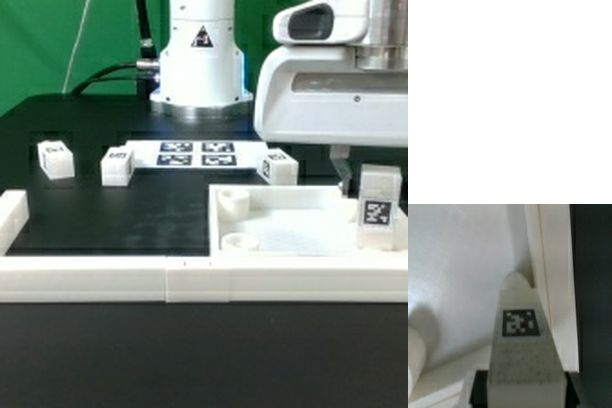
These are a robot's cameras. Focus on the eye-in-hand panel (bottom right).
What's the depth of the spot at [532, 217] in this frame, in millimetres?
104 mm.
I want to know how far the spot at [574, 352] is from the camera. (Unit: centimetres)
12.9 cm.
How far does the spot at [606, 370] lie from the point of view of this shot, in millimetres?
168 mm.
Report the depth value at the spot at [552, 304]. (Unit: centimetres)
11.8 cm.
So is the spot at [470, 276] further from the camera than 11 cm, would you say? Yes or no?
Yes.
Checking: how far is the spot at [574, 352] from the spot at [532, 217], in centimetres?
7.6 cm.
